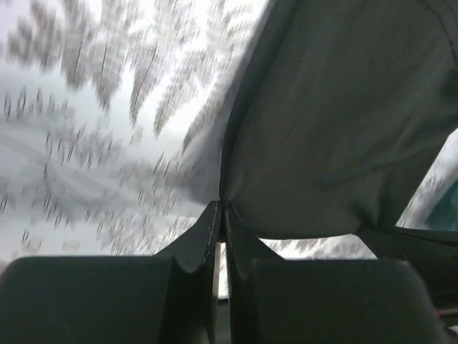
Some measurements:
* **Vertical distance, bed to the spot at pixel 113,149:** 0 in
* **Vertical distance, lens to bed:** 5 in
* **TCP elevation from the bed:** 1 in
